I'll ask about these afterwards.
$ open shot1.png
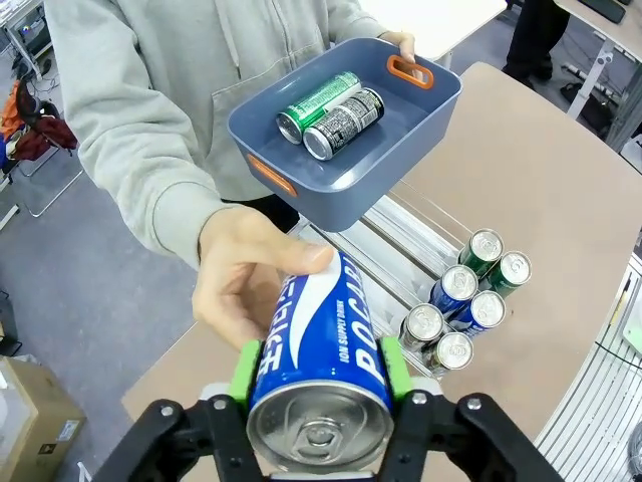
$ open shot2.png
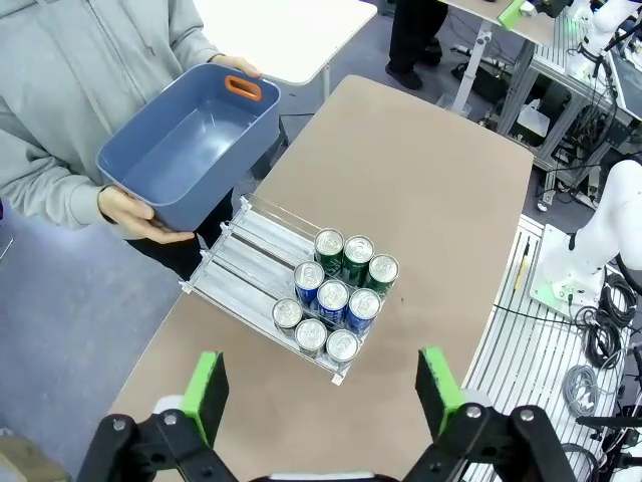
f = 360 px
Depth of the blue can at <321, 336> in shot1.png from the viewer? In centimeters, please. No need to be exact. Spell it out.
twelve centimetres

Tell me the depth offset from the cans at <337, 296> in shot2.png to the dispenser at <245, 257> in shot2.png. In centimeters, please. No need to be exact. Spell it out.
eighteen centimetres

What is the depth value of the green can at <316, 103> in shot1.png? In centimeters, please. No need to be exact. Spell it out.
forty-six centimetres

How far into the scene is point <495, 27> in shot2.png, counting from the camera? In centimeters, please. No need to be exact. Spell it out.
two hundred sixty-seven centimetres

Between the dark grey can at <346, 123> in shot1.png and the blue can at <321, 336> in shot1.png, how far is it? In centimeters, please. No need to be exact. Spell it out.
thirty-eight centimetres

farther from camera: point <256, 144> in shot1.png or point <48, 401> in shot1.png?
point <48, 401> in shot1.png

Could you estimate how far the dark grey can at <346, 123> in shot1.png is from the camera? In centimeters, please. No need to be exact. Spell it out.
forty-five centimetres

